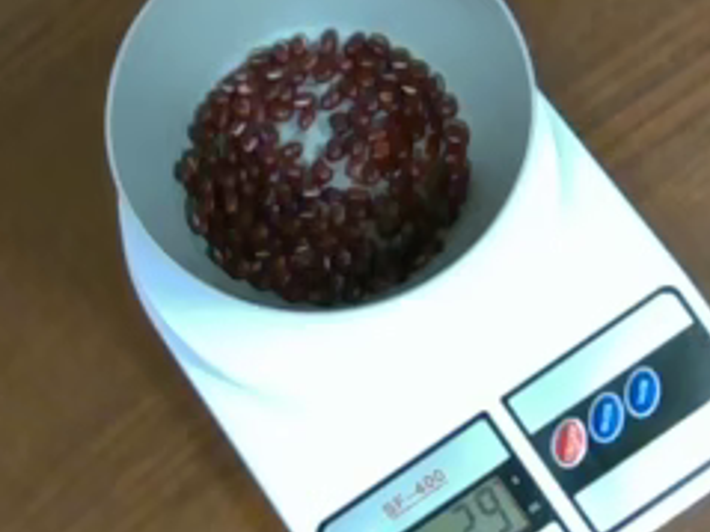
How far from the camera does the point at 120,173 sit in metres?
0.271

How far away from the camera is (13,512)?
0.330 metres

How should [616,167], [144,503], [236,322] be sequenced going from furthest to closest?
[616,167] > [144,503] > [236,322]

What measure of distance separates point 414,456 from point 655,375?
82 mm

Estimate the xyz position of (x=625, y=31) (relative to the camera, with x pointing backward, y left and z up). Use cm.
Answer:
(-37.0, -9.9, 8.5)

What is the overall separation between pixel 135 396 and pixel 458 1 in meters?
0.171

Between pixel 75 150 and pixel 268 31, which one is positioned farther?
pixel 75 150

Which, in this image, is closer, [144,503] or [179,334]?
[179,334]

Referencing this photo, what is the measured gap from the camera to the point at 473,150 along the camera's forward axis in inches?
12.09

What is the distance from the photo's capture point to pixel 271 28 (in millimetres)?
320

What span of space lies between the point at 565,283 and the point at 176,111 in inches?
5.39

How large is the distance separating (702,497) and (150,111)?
0.718ft

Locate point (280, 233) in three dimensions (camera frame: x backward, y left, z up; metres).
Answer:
(-0.304, 0.024, 0.010)

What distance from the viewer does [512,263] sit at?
313 millimetres

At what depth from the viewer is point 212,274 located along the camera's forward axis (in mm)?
296

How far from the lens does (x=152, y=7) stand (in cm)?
28.4

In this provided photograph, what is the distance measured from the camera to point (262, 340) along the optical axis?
30.3 centimetres

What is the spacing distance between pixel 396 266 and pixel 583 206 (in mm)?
70

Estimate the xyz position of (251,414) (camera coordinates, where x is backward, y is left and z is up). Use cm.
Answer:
(-31.2, 3.4, -4.9)

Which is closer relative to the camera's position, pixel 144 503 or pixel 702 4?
pixel 144 503

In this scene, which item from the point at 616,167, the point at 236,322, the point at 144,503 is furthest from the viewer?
the point at 616,167

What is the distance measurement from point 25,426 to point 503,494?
0.170m

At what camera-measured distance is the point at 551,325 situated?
0.317 meters
